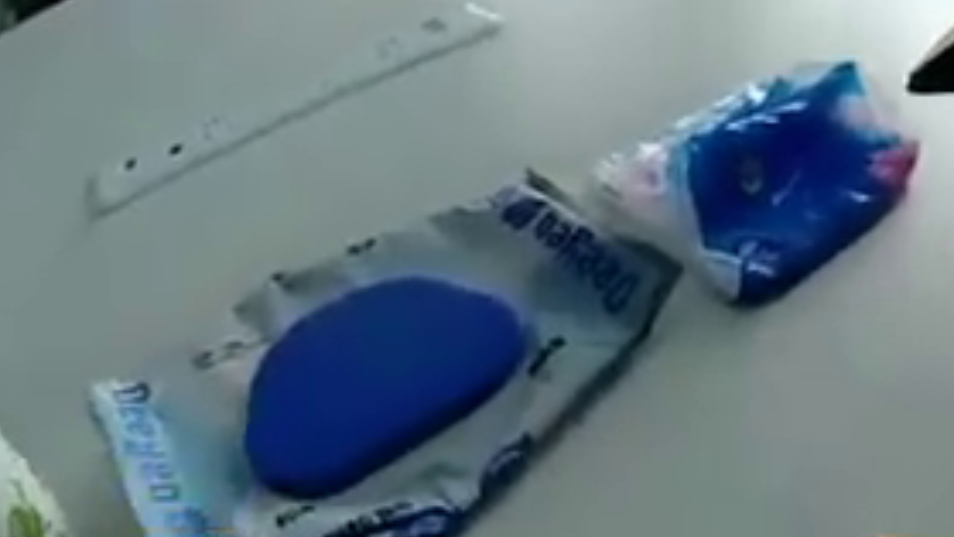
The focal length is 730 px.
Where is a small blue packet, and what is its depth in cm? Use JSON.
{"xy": [781, 172], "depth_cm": 31.6}
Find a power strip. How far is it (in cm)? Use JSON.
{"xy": [470, 25], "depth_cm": 48.9}
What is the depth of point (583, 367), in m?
0.249
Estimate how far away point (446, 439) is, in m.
0.243
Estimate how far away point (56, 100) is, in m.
0.512
